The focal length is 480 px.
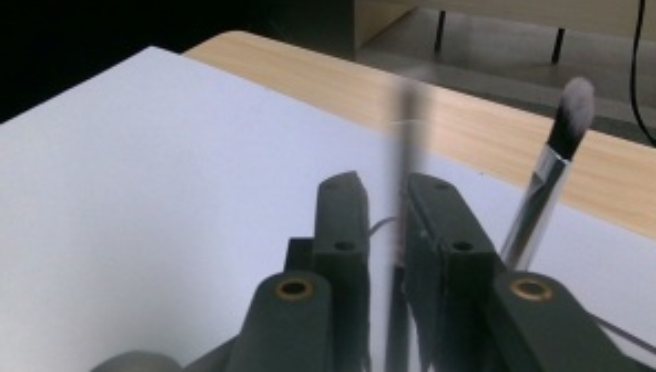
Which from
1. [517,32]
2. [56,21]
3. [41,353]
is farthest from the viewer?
[517,32]

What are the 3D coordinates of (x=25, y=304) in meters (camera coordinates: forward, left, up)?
(0.272, 0.169, -0.066)

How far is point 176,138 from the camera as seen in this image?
0.375 metres

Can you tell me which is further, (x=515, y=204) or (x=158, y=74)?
(x=158, y=74)

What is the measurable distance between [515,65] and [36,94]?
1440 millimetres

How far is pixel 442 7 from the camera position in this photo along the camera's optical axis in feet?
4.818

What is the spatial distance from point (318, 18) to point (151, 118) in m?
0.855

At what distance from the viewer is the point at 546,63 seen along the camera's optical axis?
1615 millimetres

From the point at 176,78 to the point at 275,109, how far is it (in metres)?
0.126

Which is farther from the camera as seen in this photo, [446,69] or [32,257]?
[446,69]

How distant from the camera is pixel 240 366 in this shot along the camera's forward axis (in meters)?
0.054

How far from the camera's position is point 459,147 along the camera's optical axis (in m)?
0.347

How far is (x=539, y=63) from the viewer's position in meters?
1.623

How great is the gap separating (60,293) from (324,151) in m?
0.180

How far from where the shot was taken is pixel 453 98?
39.5 centimetres

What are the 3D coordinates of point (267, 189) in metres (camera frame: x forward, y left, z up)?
(0.313, 0.039, -0.002)

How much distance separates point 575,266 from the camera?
0.231 metres

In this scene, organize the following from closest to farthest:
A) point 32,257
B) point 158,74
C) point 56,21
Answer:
point 32,257 < point 158,74 < point 56,21

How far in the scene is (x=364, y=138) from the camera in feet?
1.106

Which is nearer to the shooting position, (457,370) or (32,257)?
(457,370)

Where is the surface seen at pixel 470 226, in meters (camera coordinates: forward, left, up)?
(0.083, -0.025, -0.007)

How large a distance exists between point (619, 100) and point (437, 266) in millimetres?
1587

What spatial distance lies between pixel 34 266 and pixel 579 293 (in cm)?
30.3
